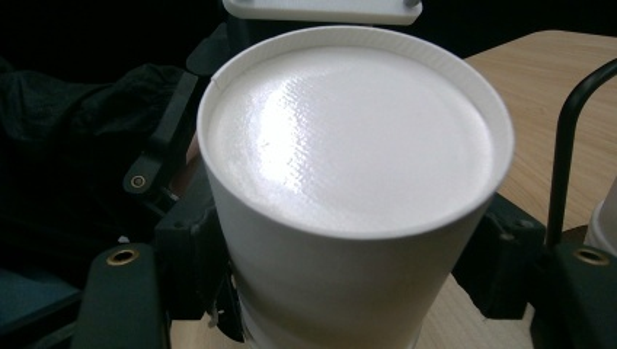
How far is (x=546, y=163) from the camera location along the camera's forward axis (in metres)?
0.276

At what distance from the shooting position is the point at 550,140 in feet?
0.976

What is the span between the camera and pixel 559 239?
0.568 ft

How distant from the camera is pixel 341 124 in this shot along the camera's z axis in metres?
0.063

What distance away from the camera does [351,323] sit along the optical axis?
0.065 metres

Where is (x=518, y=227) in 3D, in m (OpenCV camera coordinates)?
(0.044, 0.011, 0.065)

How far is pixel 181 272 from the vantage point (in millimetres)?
66

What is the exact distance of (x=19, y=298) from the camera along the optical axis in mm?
230

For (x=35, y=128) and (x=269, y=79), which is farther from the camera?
(x=35, y=128)

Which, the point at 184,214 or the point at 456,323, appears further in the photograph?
the point at 456,323

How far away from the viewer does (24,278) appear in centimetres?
24.6

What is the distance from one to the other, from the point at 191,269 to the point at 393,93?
56 mm

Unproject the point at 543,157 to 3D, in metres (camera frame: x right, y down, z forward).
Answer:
(0.212, -0.015, 0.282)

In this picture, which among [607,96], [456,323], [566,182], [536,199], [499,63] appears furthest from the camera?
[499,63]

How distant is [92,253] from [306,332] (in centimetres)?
30.3

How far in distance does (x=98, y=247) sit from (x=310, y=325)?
0.306 meters

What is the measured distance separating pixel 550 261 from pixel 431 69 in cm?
4.6

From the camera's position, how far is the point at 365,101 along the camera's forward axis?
6.6 centimetres

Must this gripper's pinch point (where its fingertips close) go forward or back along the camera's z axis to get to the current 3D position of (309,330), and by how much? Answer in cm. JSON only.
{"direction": "back", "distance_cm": 4.2}

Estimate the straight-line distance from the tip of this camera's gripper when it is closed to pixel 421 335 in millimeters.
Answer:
138

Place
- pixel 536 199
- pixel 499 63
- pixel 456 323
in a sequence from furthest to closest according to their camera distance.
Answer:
1. pixel 499 63
2. pixel 536 199
3. pixel 456 323

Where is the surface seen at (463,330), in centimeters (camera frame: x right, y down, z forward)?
(9.4, 9.4, 18.8)

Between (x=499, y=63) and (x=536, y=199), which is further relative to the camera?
(x=499, y=63)

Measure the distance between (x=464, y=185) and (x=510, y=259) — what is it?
0.084 feet

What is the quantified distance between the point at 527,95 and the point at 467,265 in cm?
38.7

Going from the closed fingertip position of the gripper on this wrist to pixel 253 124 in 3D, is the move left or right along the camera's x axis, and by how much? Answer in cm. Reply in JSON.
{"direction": "left", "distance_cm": 2.0}

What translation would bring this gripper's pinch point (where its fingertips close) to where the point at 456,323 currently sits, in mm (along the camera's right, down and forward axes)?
(82, 85, 80)
